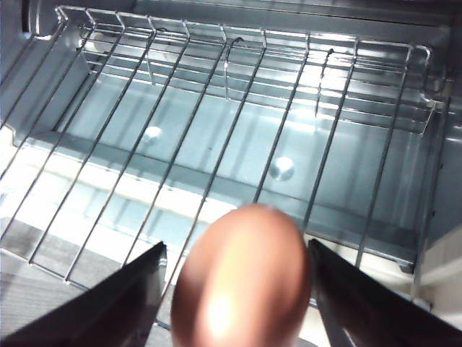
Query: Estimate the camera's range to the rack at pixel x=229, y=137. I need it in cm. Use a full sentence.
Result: The rack at pixel x=229, y=137 has a depth from the camera of 21.9 cm.
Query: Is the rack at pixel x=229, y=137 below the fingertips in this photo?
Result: No.
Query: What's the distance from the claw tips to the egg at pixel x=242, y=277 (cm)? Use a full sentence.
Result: The gap between the jaw tips and the egg at pixel x=242, y=277 is about 2.1 cm.
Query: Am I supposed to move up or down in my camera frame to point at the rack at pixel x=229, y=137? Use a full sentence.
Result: In image space, the end effector points at the rack at pixel x=229, y=137 after moving up.
